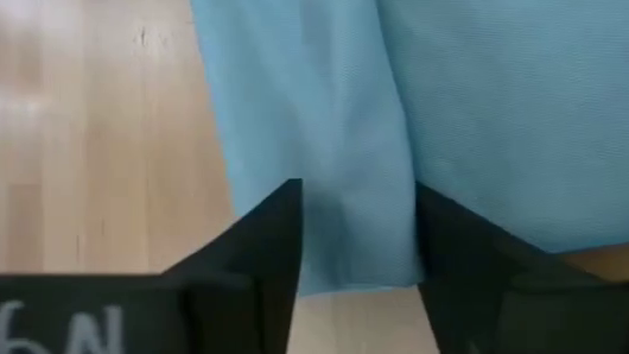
How far the fingers are from the light blue towel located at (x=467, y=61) in cm? A rough figure will do. Just the number.
=> 5
